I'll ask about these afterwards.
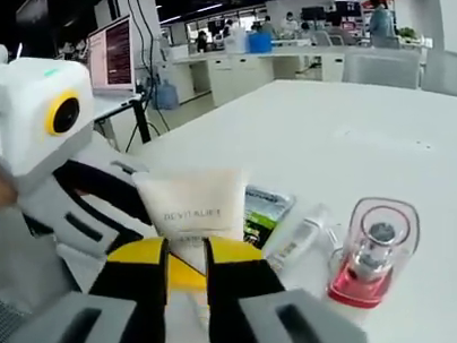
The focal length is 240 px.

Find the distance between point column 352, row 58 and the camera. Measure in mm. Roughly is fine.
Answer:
1053
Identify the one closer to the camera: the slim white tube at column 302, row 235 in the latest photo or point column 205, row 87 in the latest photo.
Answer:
slim white tube at column 302, row 235 in the latest photo
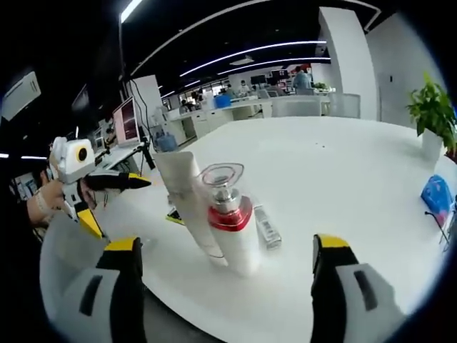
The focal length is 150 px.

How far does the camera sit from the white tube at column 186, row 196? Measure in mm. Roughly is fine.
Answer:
144
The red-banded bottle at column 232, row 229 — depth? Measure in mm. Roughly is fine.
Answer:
122
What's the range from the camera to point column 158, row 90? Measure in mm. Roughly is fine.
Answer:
4104
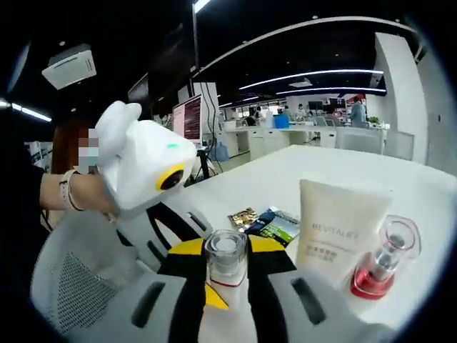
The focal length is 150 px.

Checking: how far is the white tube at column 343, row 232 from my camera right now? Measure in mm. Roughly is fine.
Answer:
63
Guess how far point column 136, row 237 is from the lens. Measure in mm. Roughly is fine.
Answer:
97
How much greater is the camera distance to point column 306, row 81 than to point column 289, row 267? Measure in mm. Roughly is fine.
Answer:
3857
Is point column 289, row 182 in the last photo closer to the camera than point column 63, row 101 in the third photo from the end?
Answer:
No.
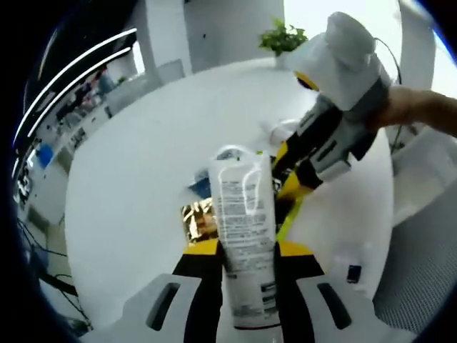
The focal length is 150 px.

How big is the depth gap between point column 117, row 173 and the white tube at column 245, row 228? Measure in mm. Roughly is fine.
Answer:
153
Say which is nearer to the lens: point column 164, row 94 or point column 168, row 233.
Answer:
point column 168, row 233
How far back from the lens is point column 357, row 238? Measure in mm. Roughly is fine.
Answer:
141
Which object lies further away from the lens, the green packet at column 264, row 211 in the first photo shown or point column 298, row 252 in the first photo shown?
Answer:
green packet at column 264, row 211 in the first photo shown
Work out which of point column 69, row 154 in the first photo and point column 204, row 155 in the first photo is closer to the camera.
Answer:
point column 69, row 154 in the first photo
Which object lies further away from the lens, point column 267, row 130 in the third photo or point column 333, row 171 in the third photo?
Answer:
point column 267, row 130 in the third photo
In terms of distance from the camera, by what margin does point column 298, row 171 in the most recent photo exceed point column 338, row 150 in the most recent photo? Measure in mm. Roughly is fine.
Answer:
42
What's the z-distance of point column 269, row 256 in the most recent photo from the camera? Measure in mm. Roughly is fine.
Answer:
97
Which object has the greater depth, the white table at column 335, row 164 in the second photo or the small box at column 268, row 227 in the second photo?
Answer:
white table
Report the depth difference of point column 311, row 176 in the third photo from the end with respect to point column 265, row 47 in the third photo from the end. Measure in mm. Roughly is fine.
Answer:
-3043
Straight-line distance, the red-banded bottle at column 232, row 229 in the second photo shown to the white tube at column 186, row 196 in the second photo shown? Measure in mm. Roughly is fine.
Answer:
55
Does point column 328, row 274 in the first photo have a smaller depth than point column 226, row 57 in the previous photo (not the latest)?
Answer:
Yes.
